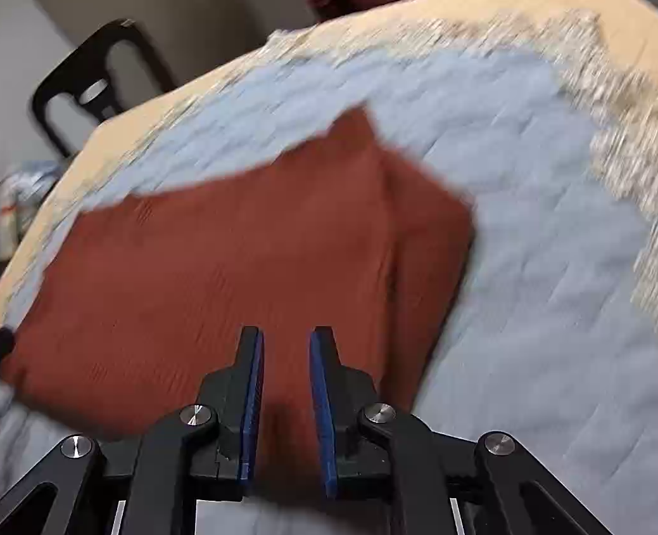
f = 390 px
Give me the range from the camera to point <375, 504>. 126 mm.
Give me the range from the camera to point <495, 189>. 183 mm.
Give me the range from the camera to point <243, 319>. 175 mm.
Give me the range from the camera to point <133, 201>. 311 mm.
